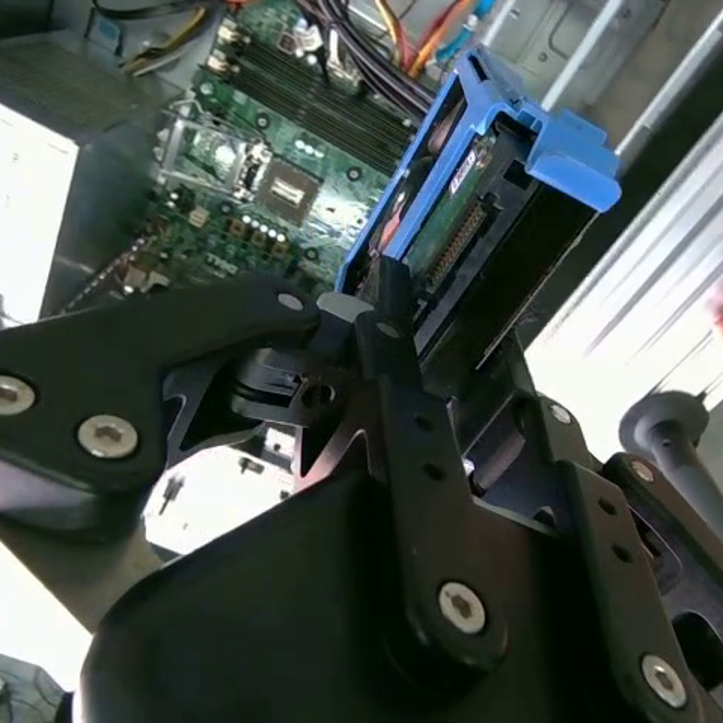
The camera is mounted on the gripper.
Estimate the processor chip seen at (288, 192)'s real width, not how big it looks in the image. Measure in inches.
1.6 inches
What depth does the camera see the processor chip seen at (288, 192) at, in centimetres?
45.2 centimetres
